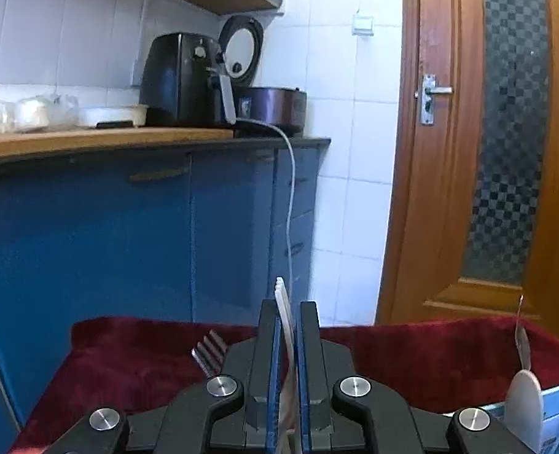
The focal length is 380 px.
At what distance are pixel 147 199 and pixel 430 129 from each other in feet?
3.27

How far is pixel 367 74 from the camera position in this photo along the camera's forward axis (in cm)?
129.3

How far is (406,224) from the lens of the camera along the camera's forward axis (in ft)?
4.35

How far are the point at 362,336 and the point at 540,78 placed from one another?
119.9 centimetres

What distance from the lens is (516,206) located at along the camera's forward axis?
1157 millimetres

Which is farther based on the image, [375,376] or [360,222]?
[360,222]

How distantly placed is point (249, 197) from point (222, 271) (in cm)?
20.4

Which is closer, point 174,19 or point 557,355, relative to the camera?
point 557,355

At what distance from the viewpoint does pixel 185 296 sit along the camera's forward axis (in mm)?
794

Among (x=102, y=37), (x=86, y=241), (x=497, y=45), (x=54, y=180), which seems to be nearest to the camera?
(x=54, y=180)

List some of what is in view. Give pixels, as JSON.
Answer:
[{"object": "flat white fork", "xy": [281, 302]}]

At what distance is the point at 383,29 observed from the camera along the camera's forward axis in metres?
1.22

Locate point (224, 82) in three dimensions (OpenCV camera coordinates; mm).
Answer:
(-152, -394, 976)

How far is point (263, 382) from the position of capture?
3.31 inches

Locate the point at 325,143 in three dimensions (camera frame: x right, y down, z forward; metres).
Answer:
(0.173, -0.312, 1.387)

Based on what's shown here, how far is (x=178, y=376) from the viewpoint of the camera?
0.33m

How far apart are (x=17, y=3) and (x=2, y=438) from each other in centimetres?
97.7

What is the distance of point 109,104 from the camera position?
3.548 ft
